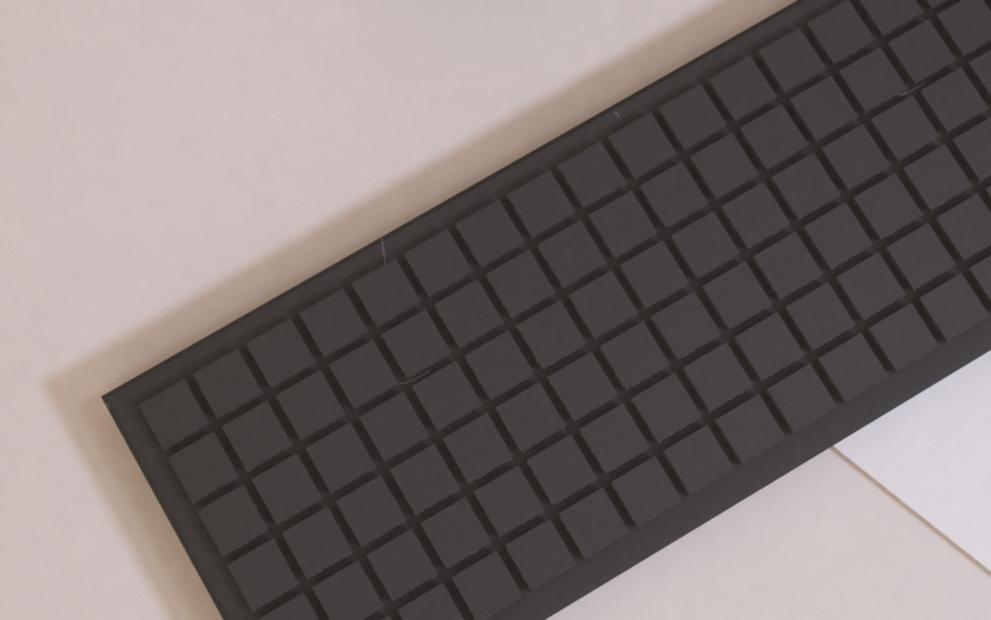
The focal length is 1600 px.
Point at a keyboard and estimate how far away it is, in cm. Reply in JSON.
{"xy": [596, 333], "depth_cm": 50.4}
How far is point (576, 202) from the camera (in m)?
0.515
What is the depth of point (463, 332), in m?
0.503
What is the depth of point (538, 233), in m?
0.510
